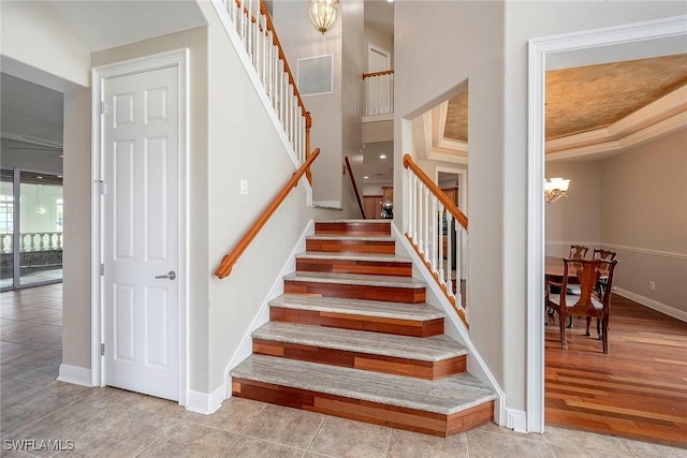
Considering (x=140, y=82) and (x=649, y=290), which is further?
(x=649, y=290)

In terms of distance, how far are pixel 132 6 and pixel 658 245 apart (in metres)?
6.87

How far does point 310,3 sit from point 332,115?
1.69m

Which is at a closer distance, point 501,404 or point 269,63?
point 501,404

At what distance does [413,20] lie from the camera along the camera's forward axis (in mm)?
3031

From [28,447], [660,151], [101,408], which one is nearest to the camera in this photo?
[28,447]

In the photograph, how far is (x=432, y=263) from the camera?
2842 millimetres

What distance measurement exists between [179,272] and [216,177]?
71cm

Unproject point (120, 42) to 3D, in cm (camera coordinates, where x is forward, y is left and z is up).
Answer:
(227, 163, 137)

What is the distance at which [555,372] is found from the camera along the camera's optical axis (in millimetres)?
2713

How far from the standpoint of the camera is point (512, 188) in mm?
1951

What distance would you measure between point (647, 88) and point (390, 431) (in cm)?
451

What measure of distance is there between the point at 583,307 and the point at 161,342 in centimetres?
399

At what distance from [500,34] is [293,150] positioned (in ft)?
7.01

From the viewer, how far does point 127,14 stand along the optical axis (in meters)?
2.08

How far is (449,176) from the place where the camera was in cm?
886

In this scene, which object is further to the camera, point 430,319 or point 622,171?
point 622,171

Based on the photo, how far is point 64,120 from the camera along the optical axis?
253 cm

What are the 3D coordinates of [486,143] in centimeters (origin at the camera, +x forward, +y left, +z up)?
(209, -97, 58)

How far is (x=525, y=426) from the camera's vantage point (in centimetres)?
190

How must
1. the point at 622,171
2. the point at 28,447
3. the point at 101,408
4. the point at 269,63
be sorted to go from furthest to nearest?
the point at 622,171 → the point at 269,63 → the point at 101,408 → the point at 28,447

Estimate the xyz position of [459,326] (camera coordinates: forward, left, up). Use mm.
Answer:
(2367, -890, -746)

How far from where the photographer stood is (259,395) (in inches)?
87.1
